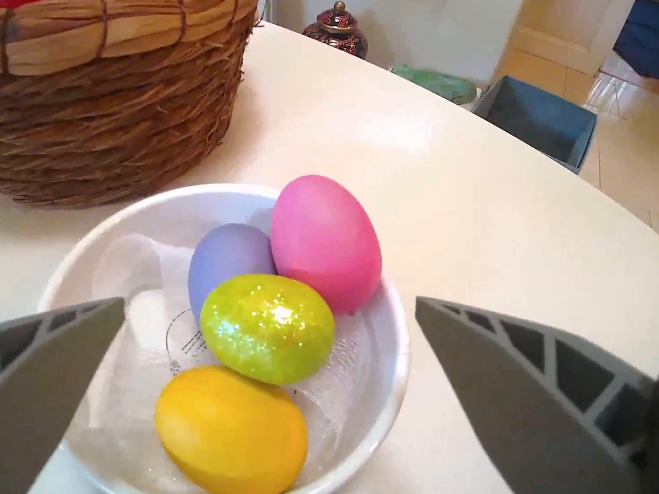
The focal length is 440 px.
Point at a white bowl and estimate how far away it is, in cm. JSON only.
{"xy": [180, 216], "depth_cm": 20.7}
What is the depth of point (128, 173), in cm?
25.1
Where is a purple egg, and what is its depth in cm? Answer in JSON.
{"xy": [236, 250], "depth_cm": 17.6}
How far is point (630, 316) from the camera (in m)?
0.225
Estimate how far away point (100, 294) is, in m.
0.180
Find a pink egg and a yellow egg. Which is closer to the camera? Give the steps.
Pink egg: pixel (324, 244), depth ≈ 15.6 cm
Yellow egg: pixel (232, 429), depth ≈ 13.0 cm
Depths: 13.0 < 15.6
Answer: yellow egg
